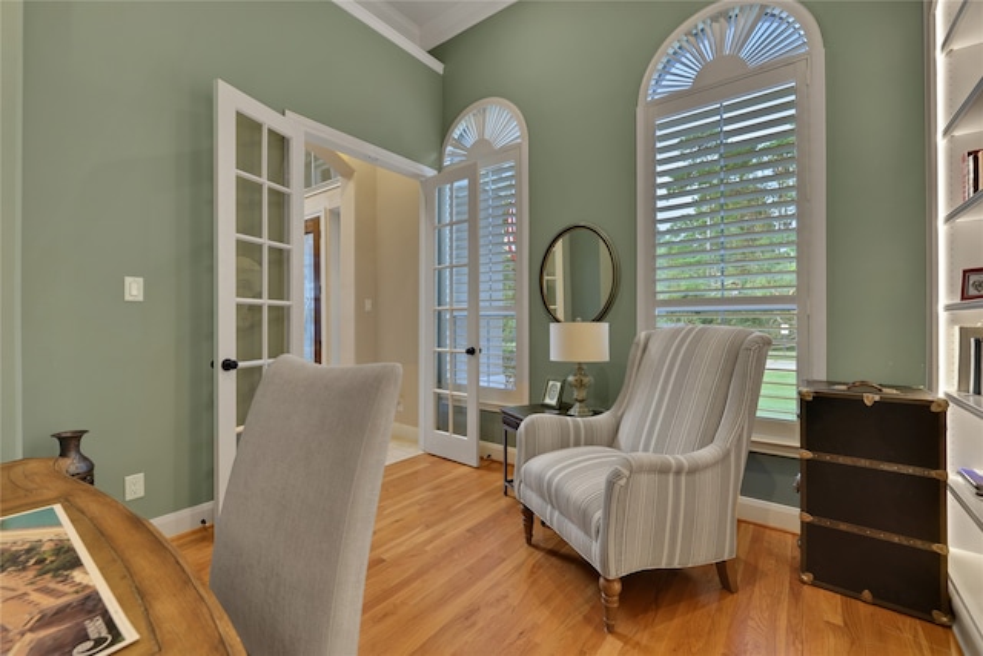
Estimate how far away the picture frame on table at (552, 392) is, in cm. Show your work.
Opposite edges: (557, 380), (550, 407)
Actual size ≈ 18.3 cm
Apparent size = √((557 - 550)² + (407 - 380)²) = 28 px
Focal length ≈ 450 px
Distance from the camera = focal length × actual size / apparent size = 450 × 18.3 / 28 = 294.1 cm
